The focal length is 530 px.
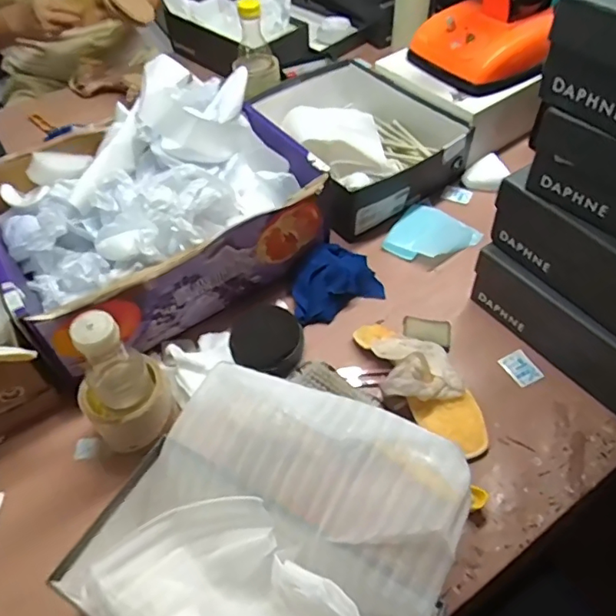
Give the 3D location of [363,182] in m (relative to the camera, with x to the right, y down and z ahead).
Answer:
(0.078, -0.175, 0.742)

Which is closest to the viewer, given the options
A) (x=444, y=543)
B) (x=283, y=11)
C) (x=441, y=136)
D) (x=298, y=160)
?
(x=444, y=543)

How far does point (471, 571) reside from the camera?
51.6 centimetres

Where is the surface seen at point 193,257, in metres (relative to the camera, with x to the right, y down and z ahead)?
(-0.131, -0.058, 0.610)

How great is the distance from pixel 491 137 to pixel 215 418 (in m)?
0.65

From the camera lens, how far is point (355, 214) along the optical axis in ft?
2.50

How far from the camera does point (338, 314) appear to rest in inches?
28.60

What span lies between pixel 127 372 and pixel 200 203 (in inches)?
8.51

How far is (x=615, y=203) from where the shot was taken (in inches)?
19.94

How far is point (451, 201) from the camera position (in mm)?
844

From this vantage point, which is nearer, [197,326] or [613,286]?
[613,286]

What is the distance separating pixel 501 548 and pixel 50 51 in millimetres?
1289

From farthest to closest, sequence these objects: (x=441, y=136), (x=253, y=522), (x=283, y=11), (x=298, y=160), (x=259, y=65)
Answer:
(x=283, y=11)
(x=259, y=65)
(x=441, y=136)
(x=298, y=160)
(x=253, y=522)

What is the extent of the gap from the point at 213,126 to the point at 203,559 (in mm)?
535

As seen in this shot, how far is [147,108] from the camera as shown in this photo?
70.7cm

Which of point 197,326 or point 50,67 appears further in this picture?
point 50,67

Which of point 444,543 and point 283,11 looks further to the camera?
point 283,11

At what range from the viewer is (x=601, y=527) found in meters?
0.95

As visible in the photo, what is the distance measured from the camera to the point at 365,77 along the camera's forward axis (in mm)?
932

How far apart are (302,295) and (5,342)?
0.35 m

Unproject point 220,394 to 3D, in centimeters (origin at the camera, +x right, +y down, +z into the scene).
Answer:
(-8.6, 8.6, 52.7)

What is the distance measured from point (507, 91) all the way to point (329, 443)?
24.31 inches

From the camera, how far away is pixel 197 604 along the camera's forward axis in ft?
1.44
